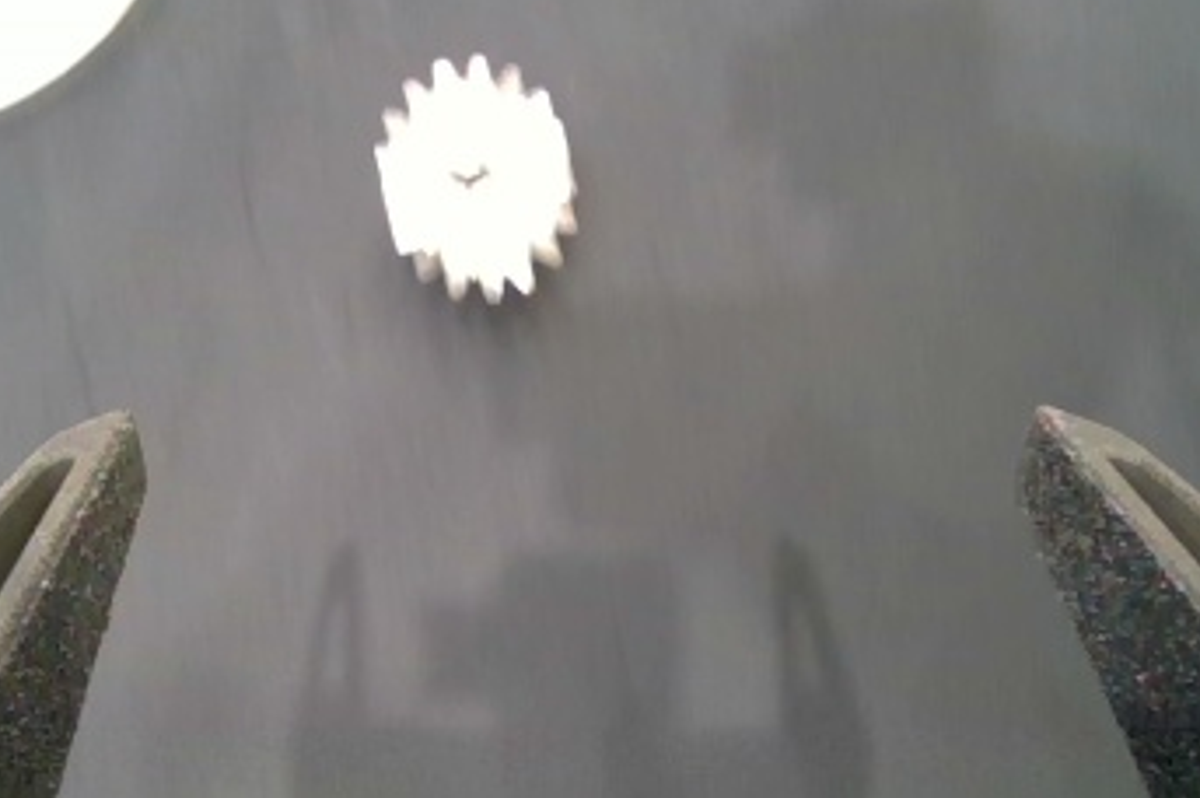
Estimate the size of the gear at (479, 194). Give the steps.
True size ≈ 5.5 cm
Edge pixels: (458, 72), (499, 302)
Size in the image = √((499 - 458)² + (302 - 72)²) = 234 px
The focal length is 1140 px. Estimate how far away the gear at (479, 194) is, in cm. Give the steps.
Depth = focal length · true size / size in the image = 1140 · 5.5 / 234 = 26.8 cm
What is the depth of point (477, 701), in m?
0.266
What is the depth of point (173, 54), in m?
0.278
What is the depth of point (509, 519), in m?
0.266
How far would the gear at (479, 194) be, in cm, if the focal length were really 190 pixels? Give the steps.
Depth = focal length · true size / size in the image = 190 · 5.5 / 234 = 4.5 cm
